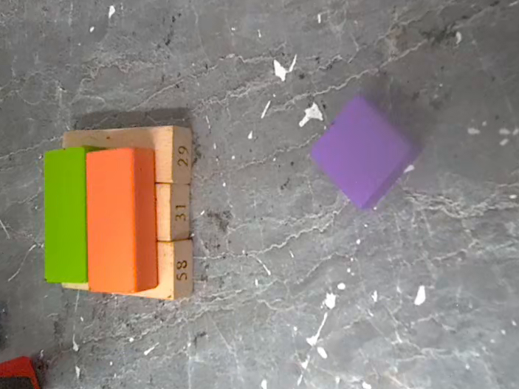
Which side of the orange bar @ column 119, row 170 is the inner side, facing the purple cube @ column 365, row 154, in the image, right or left?
(A) left (B) right
B
If the orange bar slides left in the image, does the sideways gap between it and the purple cube @ column 365, row 154 get smaller?
(A) no (B) yes
A
